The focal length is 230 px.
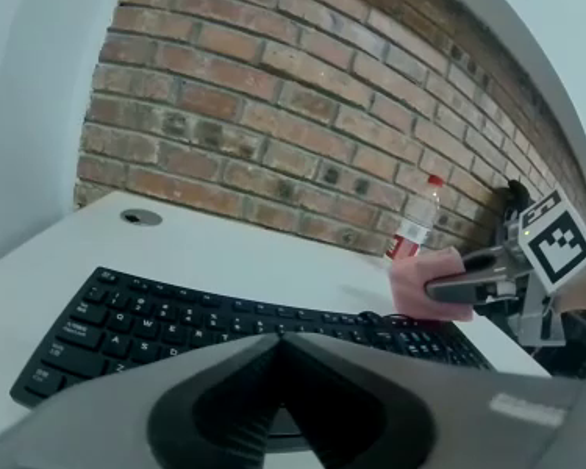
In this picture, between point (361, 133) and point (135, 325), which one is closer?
point (135, 325)

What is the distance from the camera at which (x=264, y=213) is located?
47.9cm

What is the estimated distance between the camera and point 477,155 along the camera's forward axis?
0.56m

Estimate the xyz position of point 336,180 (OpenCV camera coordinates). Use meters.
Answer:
(0.094, -0.114, 0.489)

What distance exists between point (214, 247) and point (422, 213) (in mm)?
394

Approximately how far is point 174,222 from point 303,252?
0.24 meters

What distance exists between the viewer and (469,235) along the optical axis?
2.173 feet

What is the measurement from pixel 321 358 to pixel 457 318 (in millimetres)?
294

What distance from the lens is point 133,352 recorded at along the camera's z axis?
11.9 cm

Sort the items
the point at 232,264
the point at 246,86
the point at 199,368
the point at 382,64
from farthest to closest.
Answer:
the point at 382,64 → the point at 246,86 → the point at 232,264 → the point at 199,368

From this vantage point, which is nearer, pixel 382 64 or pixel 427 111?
pixel 382 64

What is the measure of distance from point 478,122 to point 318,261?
596mm

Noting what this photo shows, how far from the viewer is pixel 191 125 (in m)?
0.38

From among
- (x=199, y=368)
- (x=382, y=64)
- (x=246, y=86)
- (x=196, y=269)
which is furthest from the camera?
(x=382, y=64)

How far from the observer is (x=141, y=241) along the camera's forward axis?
276 millimetres

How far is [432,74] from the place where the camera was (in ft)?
1.46

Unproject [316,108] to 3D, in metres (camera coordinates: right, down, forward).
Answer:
(0.048, -0.244, 0.423)

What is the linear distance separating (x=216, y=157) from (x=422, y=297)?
40.8 cm

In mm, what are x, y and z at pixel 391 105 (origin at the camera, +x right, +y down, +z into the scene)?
(218, -277, 454)

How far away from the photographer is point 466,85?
0.47 metres

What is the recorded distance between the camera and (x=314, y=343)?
0.315ft

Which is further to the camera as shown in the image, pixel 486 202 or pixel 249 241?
pixel 486 202

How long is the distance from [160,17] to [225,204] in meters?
0.38
